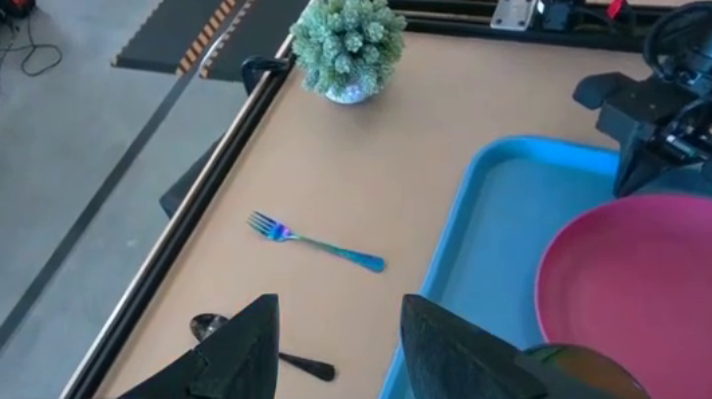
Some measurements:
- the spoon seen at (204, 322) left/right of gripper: Left.
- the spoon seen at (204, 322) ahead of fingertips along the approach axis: 13.3 inches.
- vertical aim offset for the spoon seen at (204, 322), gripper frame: Down: 8.1 inches.
